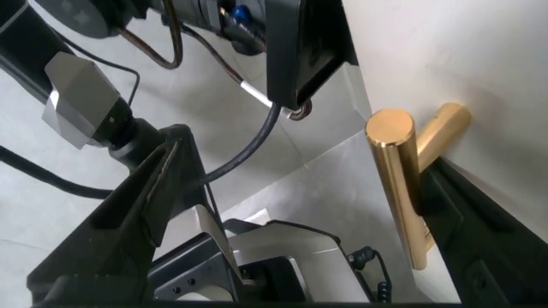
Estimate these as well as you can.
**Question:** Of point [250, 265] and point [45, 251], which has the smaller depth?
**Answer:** Point [250, 265] is nearer.

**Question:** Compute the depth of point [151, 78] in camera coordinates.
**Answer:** Approximately 632 mm.

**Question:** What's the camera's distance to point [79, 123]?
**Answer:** It's roughly 373 mm from the lens.

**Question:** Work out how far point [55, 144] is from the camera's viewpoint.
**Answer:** It's about 635 mm away.

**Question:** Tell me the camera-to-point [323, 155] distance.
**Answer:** I'd estimate 965 mm.

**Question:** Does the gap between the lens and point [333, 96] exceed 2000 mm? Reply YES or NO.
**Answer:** NO.

